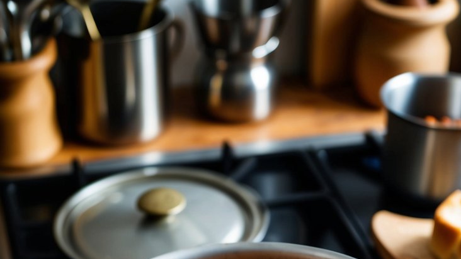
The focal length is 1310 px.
<question>From the crusty bread roll @ (453, 224), how far is the round pot lid @ (155, 215)? Round it. Spell it out.</question>
<answer>Thirty centimetres.</answer>
<question>How much is the distance from pixel (21, 144) to pixel (380, 67)? Round it. Spell it out.</question>
<answer>Forty-five centimetres.</answer>
<question>Not the pixel distance, the real one: how far is pixel (218, 187) from pixel (415, 46)? Round it. Spell it out.</question>
<answer>Thirty-four centimetres.</answer>
<question>Is the crusty bread roll @ (453, 224) or is pixel (380, 67) the farther one from the camera?</question>
<answer>Pixel (380, 67).</answer>
<question>At what distance from the camera does the round pot lid @ (155, 215) appear? Round it. Spell it out.</question>
<answer>One hundred thirty-five centimetres.</answer>
<question>How far back from the lens is pixel (218, 187)? Round it. Spell it out.</question>
<answer>One hundred forty-four centimetres.</answer>
<question>What's the range from the camera to pixel (415, 46)? Round it. Spell it out.</question>
<answer>One hundred fifty-nine centimetres.</answer>
